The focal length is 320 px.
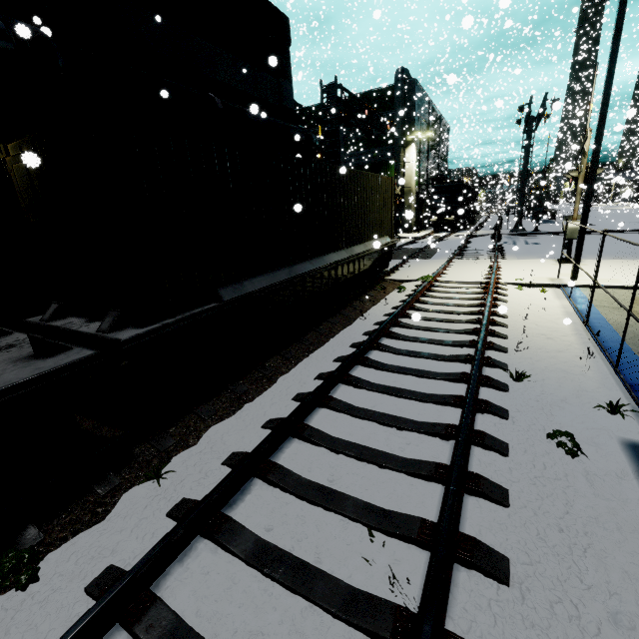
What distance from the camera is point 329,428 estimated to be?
442 centimetres

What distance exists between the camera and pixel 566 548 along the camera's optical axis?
2.75 metres

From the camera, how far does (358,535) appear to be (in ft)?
9.59

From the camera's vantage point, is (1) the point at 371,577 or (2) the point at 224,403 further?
(2) the point at 224,403

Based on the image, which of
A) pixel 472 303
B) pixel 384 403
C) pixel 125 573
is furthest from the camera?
pixel 472 303

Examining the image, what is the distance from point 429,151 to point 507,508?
45579 mm

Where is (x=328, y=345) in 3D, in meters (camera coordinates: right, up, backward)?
(0.22, -0.62, -7.46)

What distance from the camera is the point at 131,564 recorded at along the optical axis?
9.21 ft

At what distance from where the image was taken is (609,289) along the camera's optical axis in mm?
10156

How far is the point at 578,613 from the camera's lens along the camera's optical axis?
233 centimetres

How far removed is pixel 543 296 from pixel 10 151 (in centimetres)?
1296

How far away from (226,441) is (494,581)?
3.28 metres

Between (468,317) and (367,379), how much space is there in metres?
4.28

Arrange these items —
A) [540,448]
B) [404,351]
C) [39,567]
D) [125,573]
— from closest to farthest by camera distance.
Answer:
1. [125,573]
2. [39,567]
3. [540,448]
4. [404,351]

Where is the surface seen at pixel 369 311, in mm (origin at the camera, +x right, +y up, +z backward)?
(1556, 262, -9859)

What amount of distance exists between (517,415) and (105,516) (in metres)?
5.22

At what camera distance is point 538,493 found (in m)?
3.26

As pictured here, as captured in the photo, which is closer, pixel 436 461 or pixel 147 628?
pixel 147 628

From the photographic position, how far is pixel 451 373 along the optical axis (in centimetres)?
545

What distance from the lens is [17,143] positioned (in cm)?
462

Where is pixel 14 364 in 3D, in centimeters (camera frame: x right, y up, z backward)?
(-335, -50, -351)

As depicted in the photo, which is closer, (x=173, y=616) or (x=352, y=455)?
(x=173, y=616)

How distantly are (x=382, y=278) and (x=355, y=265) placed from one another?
3.09 m
